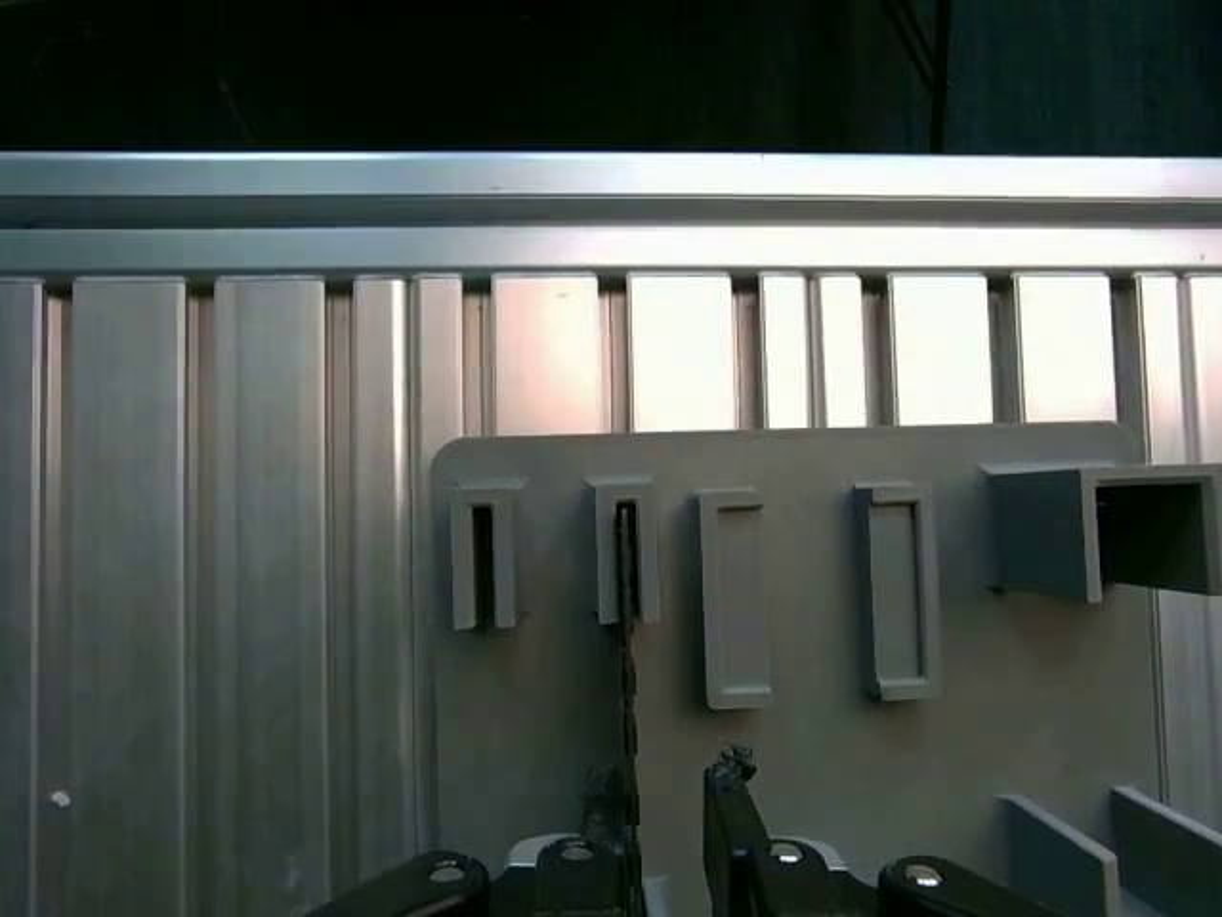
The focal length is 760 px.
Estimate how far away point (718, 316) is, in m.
0.224
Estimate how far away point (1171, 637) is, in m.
0.226
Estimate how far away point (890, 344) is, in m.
0.227
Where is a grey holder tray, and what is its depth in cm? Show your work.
Location: (884, 610)
Opposite edges: (436, 668), (1152, 668)
Apparent size = 1152 - 436 = 716 px
Physical size ≈ 21.0 cm
Depth = focal length * physical size / apparent size = 760 * 21.0 / 716 = 22.3 cm
